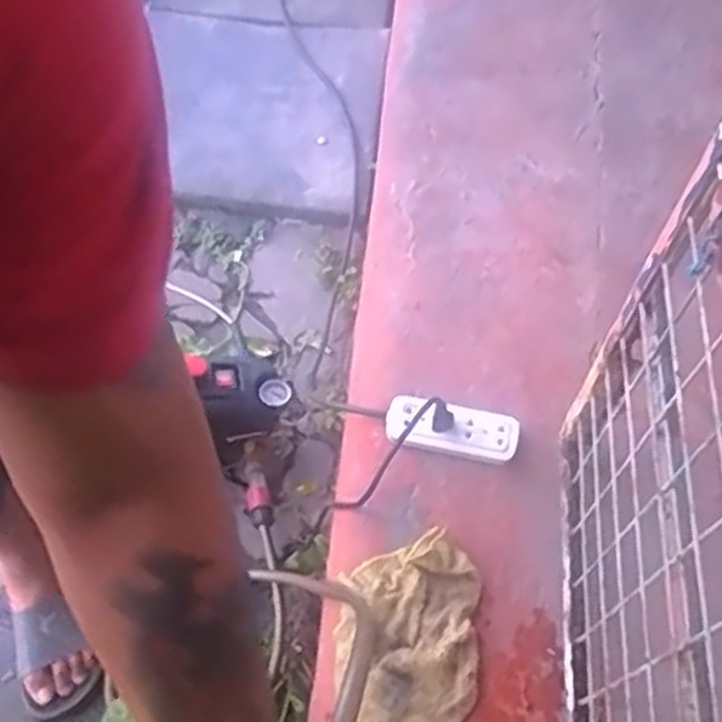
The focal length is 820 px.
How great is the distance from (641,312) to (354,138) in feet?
3.01

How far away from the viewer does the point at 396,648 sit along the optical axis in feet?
2.83

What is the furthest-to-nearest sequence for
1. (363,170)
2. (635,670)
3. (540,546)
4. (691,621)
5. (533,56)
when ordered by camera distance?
(363,170) > (533,56) > (540,546) > (635,670) > (691,621)

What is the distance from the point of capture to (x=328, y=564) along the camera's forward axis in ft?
3.62

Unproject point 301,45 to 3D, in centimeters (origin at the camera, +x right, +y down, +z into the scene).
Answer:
(-12.1, -64.6, 168.8)

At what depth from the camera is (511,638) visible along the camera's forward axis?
2.891 feet

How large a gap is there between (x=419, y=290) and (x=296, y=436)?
0.33 metres

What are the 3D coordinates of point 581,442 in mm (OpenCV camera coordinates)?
(244, 90, 897)

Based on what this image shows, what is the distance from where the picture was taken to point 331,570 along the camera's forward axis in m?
1.10

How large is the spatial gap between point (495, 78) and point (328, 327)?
48.4cm

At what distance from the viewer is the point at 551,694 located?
84.4 centimetres

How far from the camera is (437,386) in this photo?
3.432 ft

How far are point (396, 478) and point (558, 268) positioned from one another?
1.271 feet

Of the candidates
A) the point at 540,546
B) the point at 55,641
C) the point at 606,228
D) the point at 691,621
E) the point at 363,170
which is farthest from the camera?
the point at 363,170

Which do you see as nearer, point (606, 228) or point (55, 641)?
point (55, 641)

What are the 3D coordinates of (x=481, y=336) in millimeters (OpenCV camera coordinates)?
(158, -32, 1074)

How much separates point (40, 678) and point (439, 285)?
0.72 meters

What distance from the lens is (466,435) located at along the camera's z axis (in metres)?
0.98

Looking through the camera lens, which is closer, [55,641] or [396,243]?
[55,641]

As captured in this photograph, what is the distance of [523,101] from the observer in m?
1.31

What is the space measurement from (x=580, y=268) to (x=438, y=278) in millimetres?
200

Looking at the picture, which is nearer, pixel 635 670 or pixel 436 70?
pixel 635 670

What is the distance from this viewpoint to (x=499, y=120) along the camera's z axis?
127.2cm
